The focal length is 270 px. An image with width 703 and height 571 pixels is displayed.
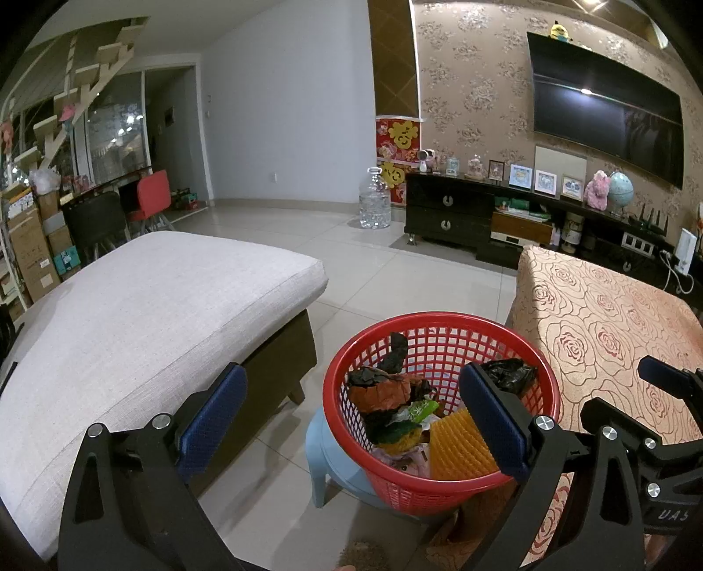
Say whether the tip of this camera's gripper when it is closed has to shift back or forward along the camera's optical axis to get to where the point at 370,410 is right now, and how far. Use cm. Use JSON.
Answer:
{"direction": "forward", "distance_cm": 8.8}

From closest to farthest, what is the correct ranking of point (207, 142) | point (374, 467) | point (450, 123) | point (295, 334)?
point (374, 467)
point (295, 334)
point (450, 123)
point (207, 142)

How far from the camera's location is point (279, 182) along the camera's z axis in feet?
8.144

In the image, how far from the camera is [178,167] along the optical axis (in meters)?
3.222

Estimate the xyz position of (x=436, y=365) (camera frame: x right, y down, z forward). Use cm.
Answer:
(10.5, 9.0, 31.7)

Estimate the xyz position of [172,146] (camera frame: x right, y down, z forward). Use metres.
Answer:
(-2.790, -2.275, 3.082)

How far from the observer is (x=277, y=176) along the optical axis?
2.464m

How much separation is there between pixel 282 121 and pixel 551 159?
223.1 centimetres

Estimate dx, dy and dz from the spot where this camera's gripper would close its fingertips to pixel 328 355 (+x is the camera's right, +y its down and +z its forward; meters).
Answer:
(-0.075, 0.175, 0.753)

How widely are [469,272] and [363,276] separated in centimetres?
54.8

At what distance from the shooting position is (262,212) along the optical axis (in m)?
2.491

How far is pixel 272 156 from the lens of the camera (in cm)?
236.4

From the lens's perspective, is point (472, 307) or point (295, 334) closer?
point (295, 334)

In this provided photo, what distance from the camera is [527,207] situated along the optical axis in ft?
3.986

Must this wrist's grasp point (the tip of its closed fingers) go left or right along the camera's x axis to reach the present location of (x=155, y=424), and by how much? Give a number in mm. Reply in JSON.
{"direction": "left", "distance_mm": 61}

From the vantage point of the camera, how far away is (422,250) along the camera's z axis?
5.062ft

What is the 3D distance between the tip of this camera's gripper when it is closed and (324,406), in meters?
0.090

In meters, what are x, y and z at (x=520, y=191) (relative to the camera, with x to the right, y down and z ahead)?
(0.882, -0.528, 1.149)

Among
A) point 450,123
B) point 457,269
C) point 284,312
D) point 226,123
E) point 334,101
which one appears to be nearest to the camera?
point 284,312

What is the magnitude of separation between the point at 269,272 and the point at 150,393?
0.955ft

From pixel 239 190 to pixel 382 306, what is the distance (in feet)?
8.435

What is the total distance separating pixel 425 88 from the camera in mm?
1418

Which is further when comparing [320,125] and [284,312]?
[320,125]

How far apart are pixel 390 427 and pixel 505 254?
140.3cm

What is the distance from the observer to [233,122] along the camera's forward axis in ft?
7.799

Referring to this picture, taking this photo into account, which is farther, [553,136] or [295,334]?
[553,136]

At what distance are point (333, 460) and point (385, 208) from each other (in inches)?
69.77
